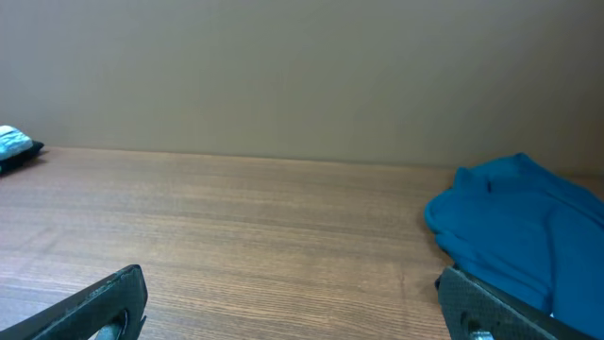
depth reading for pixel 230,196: 50cm
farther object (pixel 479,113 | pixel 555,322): Pixel 479,113
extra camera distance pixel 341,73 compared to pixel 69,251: 16cm
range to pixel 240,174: 58cm
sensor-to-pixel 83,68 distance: 61cm
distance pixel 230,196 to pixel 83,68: 42cm
